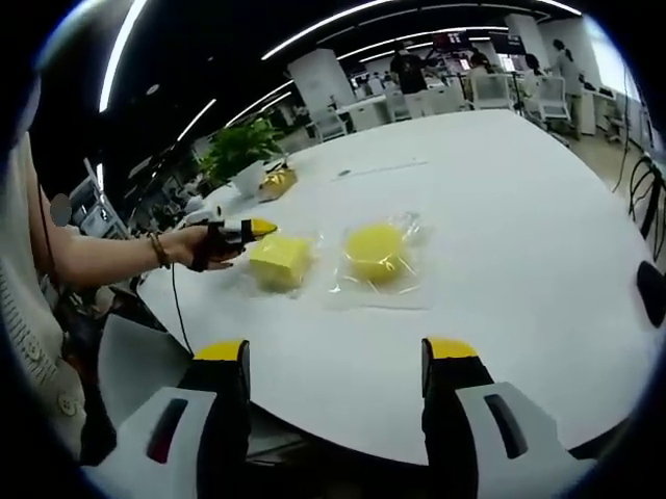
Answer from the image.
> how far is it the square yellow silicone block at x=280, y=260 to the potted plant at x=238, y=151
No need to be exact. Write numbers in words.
Six hundred forty-two millimetres.
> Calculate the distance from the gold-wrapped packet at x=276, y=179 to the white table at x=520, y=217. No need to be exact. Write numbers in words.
Seven hundred seven millimetres.
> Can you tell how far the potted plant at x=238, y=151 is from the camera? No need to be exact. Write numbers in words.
Seven hundred fifty-five millimetres.
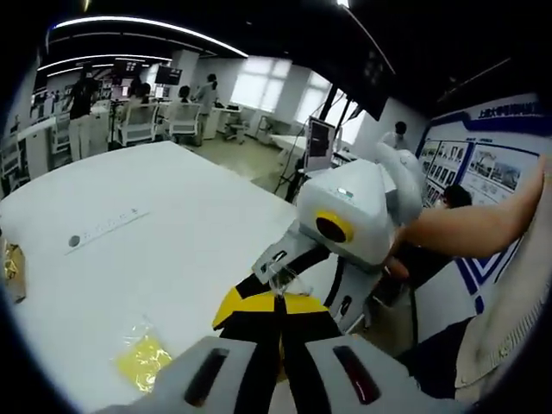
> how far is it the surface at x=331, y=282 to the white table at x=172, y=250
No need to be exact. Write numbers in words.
Four hundred two millimetres.
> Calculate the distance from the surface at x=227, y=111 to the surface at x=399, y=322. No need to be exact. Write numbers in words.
Five thousand one hundred seventy-six millimetres.
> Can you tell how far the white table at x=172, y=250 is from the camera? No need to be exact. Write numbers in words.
Three hundred sixty-one millimetres.
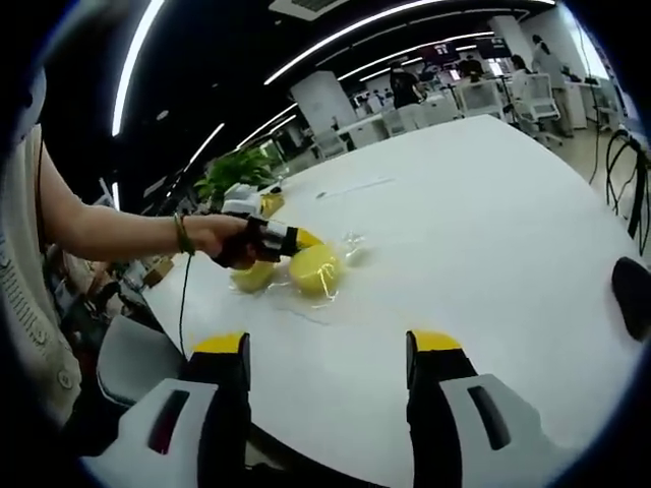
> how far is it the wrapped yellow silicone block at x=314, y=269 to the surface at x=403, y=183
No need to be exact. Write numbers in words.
Three hundred twenty-three millimetres.
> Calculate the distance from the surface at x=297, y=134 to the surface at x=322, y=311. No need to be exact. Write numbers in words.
Five thousand five hundred seventy-six millimetres.
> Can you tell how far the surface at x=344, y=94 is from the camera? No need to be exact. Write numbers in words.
Four thousand four hundred ninety-four millimetres.
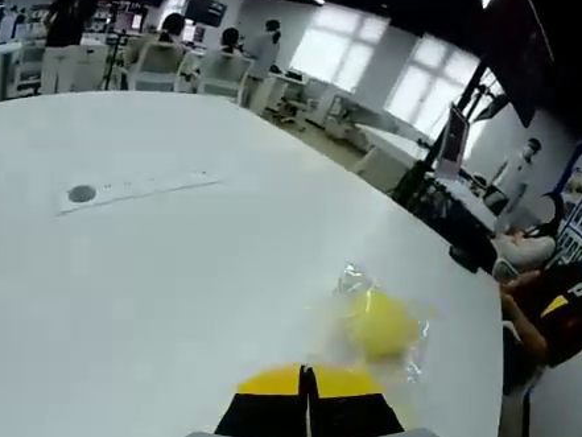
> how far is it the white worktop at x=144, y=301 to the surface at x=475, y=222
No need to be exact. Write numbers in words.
Seven hundred ninety millimetres.
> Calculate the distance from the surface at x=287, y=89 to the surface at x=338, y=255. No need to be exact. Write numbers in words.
Four thousand seven hundred twenty-five millimetres.
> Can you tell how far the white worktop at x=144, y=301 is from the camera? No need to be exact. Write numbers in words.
Two hundred twenty-eight millimetres.
